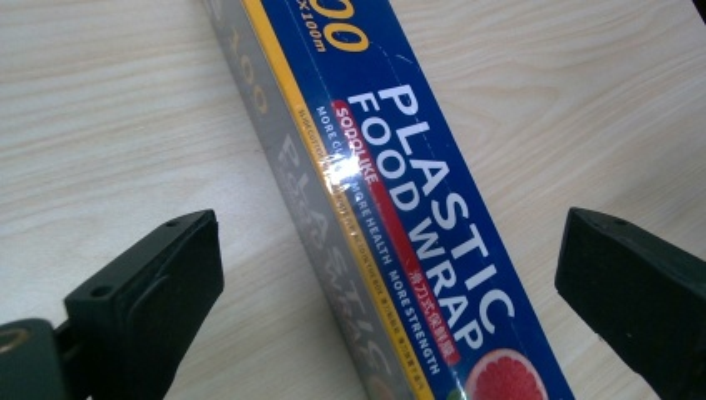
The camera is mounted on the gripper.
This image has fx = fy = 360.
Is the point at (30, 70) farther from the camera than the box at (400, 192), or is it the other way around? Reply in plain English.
Given the point at (30, 70) and the box at (400, 192), the farther one from the lens is the point at (30, 70).
